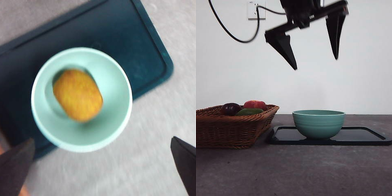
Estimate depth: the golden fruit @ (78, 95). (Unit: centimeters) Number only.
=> 23.8
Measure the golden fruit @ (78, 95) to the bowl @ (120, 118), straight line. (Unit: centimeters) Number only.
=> 6.3
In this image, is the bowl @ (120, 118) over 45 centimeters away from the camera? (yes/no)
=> No.
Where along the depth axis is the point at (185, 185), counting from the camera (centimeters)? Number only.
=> 10.4
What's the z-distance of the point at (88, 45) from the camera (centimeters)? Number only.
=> 28.6
